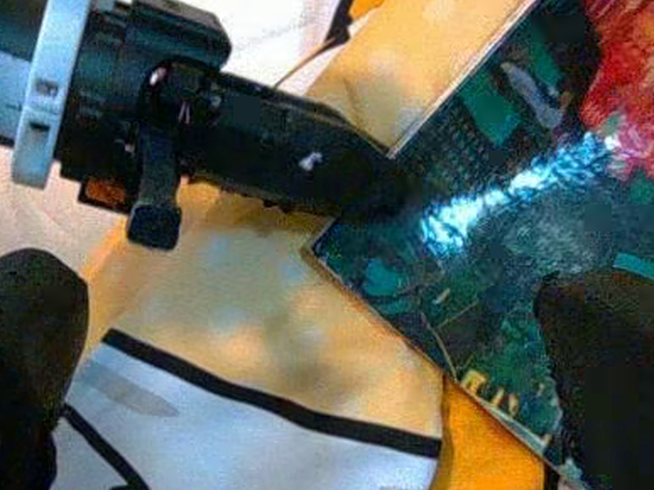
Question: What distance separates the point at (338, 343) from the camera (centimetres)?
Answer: 22.4 cm or so.

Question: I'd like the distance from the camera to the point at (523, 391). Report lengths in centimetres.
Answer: Its depth is about 21.5 cm.

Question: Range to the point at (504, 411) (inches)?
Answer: 8.4 in.

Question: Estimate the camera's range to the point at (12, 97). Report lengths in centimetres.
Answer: Its depth is about 16.6 cm.

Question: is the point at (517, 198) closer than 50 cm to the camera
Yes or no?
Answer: yes

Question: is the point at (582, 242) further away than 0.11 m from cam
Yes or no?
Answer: yes

